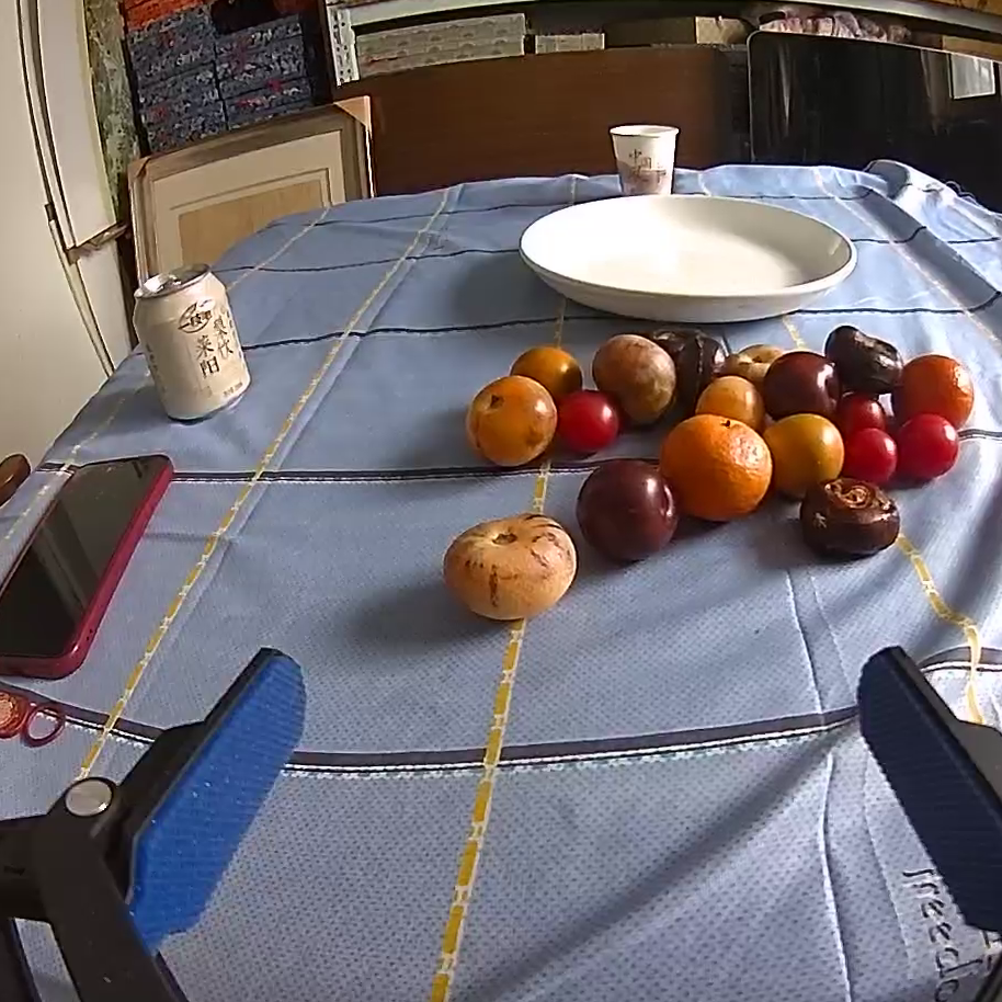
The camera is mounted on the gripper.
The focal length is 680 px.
A grasp on the tan fruit near (508, 569) requires a jaw opening of about 46 mm.
Judging by eye, the paper cup near (641, 148) is 644 mm from the camera.
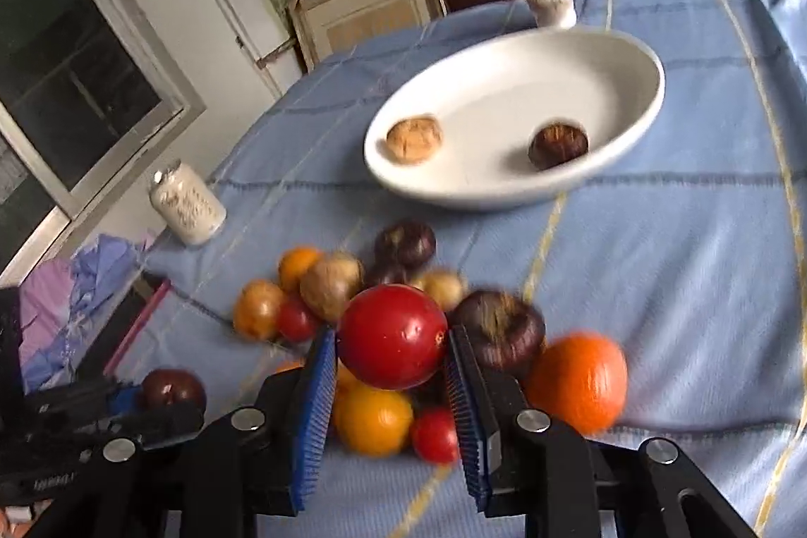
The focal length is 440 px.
A grasp on the glossy red fruit near (391, 328) requires a jaw opening of about 31 mm.
Judging by eye, the white plate near (493, 93) is 398 mm from the camera.
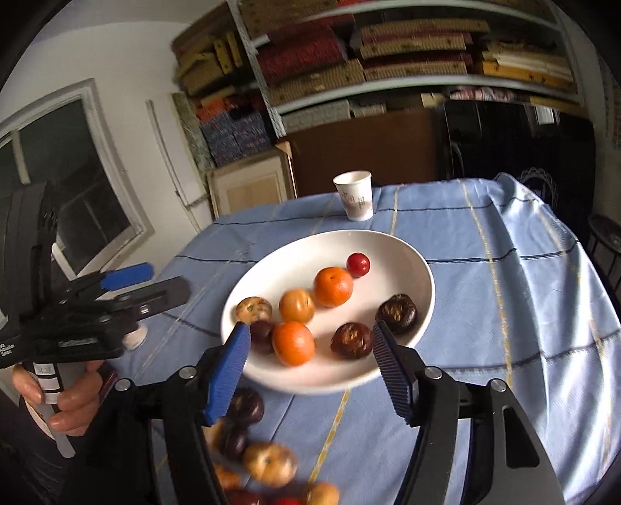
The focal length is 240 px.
A grasp on the tangerine near (333, 284) requires a jaw opening of about 44 mm.
Judging by eye, the plate near (398, 270) is 288 mm from the camera.
